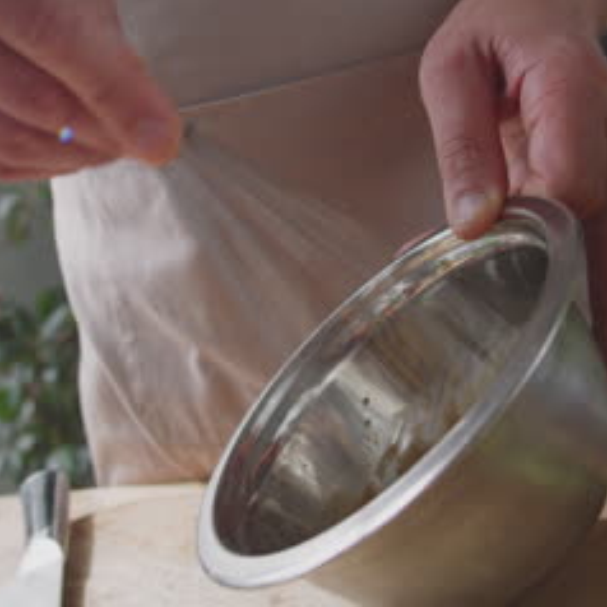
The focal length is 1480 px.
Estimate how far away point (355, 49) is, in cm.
82.1
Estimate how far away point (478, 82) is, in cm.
67.5
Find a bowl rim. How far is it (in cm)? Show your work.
Pixel: (447, 447)
Endpoints: (223, 580), (575, 218)
Span in the image = sqrt((575 - 223)^2 + (580 - 218)^2) = 505 px
True span: about 18.7 cm
Depth = focal length * true span / span in the image = 1480 * 18.7 / 505 = 54.8 cm
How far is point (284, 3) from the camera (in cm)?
81.1
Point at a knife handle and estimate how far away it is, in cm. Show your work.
Pixel: (47, 506)
Endpoints: (44, 470), (62, 549)
Span in the image = sqrt((62 - 44)^2 + (549 - 470)^2) = 81 px
True span: about 4.5 cm
Depth = focal length * true span / span in the image = 1480 * 4.5 / 81 = 82.2 cm
